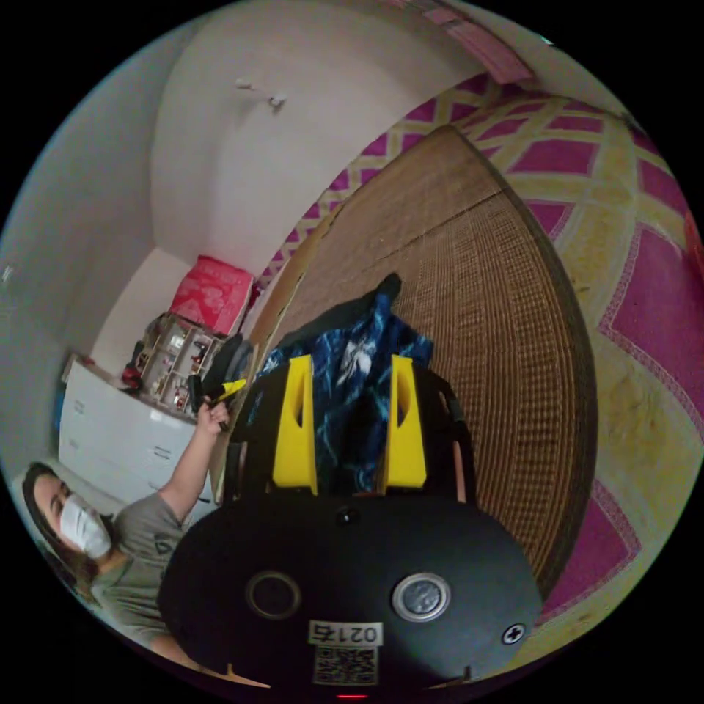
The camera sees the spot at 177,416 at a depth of 2.4 m.
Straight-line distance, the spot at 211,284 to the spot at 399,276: 3.5 m.
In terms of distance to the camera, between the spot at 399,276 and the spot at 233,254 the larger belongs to the spot at 233,254.
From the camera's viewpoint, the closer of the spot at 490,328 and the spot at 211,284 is the spot at 490,328.
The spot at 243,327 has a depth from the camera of 3.0 m.
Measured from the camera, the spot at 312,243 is 1.6 m away.
